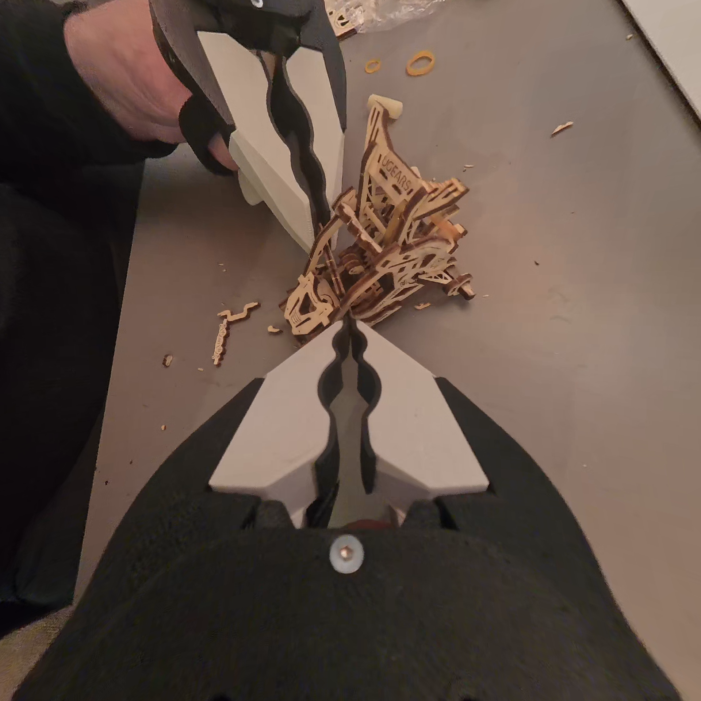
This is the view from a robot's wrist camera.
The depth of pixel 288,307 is 17 cm.
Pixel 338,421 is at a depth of 16 cm.
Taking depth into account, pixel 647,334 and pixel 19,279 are 36 cm apart.
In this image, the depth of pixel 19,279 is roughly 20 cm.
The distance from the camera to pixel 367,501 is 15 cm.
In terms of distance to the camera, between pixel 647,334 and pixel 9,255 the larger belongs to pixel 9,255.
